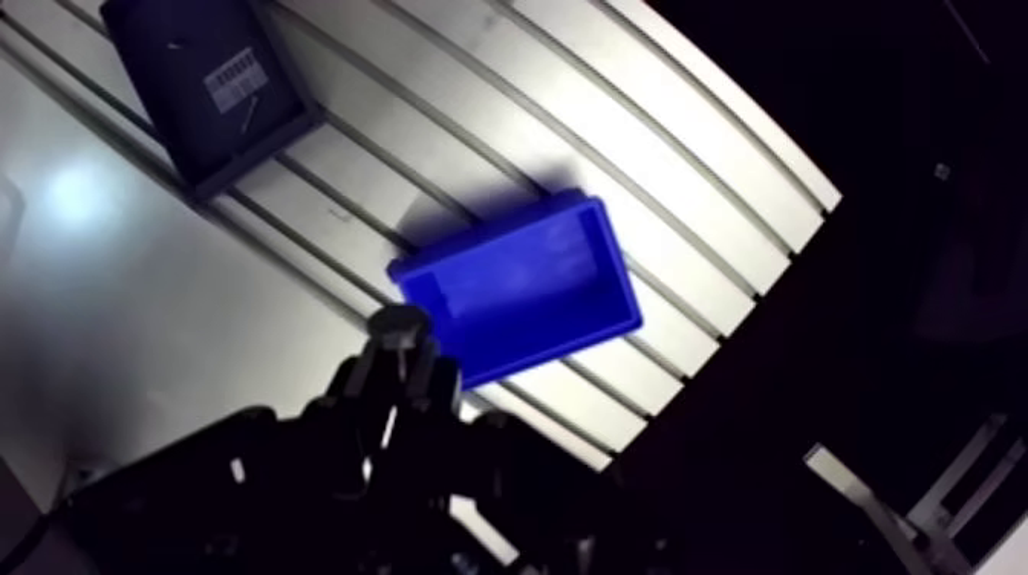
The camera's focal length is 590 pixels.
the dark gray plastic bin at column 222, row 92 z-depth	0.419 m
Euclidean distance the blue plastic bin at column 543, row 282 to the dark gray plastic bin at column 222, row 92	0.314 m
